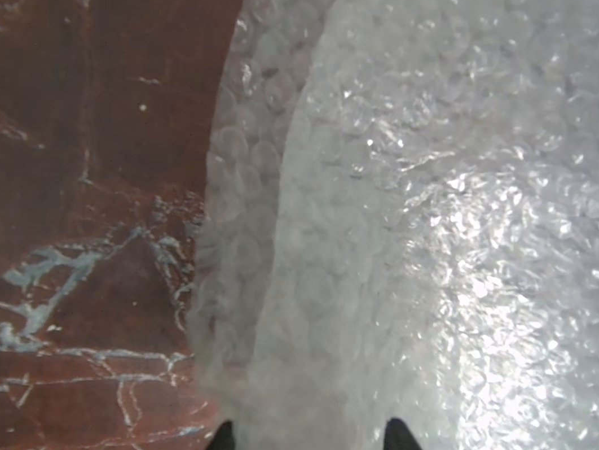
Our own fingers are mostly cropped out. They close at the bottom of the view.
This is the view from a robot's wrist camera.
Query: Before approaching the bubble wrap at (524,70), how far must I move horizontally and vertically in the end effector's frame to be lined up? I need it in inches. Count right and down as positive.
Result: [2.3, -3.0]
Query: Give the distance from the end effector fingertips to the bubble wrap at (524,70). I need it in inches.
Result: 4.2
